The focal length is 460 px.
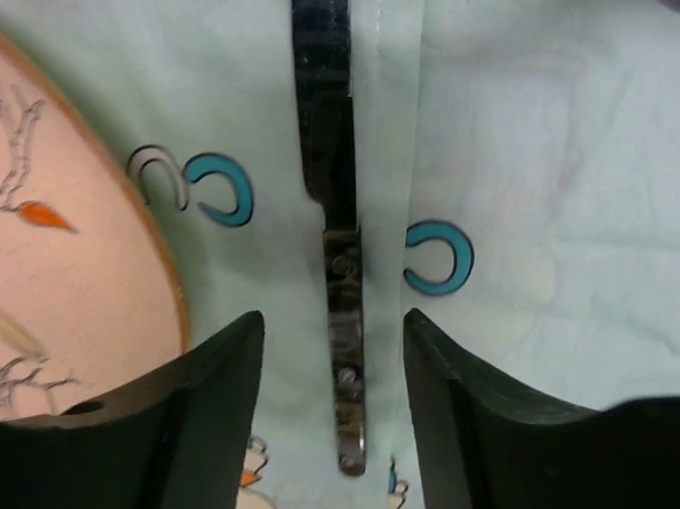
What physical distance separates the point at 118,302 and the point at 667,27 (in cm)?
19.1

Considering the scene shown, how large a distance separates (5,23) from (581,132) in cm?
17.5

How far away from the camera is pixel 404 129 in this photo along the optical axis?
5.39 inches

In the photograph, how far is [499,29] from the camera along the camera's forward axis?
122mm

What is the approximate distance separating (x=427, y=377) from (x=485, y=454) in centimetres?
4.5

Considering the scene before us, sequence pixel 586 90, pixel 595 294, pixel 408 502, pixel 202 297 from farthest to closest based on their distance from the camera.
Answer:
1. pixel 408 502
2. pixel 202 297
3. pixel 595 294
4. pixel 586 90

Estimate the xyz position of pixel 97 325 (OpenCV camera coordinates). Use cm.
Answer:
(-9.4, 2.8, 17.9)

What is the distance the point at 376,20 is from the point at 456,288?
0.285 feet

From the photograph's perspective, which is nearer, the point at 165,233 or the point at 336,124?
the point at 336,124

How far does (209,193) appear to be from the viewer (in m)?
0.155

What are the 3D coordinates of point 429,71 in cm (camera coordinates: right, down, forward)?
(2.5, -5.2, 12.9)

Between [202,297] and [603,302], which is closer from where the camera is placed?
[603,302]

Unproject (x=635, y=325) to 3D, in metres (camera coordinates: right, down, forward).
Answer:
(0.100, 0.024, 0.153)

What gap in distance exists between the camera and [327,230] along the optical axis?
152 millimetres

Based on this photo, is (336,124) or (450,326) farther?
(450,326)

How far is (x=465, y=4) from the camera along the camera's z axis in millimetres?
121

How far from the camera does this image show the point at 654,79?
0.122 m

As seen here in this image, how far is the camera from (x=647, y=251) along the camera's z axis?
0.141m

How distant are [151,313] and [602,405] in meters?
0.170

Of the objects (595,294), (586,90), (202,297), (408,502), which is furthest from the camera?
(408,502)

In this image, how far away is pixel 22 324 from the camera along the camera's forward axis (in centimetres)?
18.8

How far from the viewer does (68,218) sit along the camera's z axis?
0.161 m

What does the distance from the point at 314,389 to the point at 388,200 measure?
8.5 centimetres
